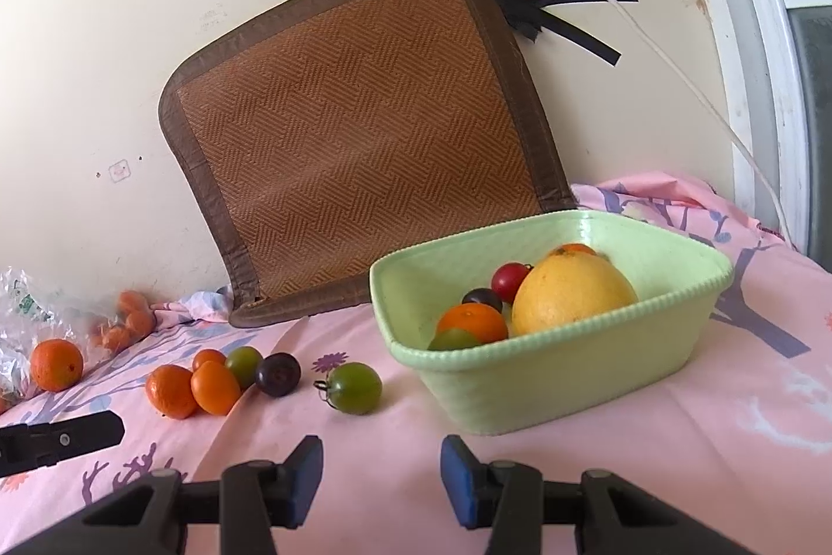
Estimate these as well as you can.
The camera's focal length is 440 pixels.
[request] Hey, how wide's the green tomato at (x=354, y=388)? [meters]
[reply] It measures about 0.030m.
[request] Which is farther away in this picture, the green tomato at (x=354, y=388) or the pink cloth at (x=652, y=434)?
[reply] I think the green tomato.
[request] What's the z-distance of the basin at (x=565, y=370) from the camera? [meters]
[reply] Close to 0.161m.
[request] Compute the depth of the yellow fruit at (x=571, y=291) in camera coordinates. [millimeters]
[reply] The yellow fruit at (x=571, y=291) sits about 174mm away.
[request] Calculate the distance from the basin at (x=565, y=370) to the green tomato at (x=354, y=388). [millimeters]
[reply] They're about 107mm apart.
